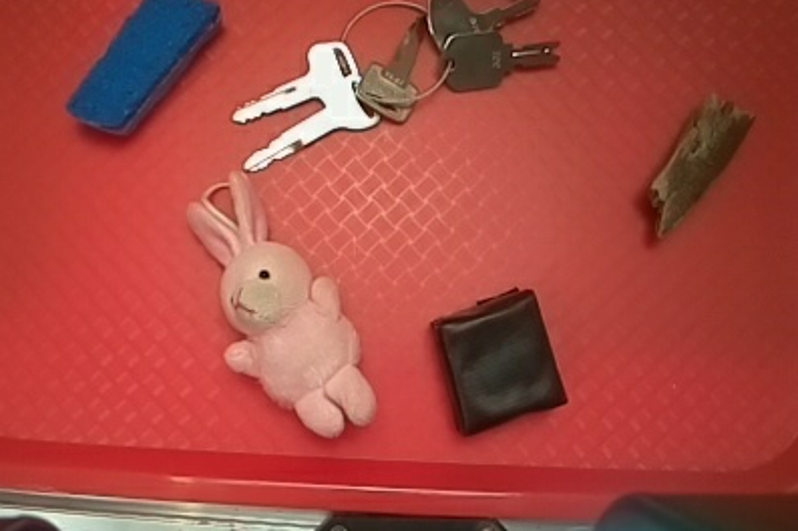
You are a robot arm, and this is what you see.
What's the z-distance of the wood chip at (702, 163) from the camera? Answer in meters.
0.279
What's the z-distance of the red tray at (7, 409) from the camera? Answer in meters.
0.291
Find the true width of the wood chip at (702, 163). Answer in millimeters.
24
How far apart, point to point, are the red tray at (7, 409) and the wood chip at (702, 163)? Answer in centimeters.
32.3
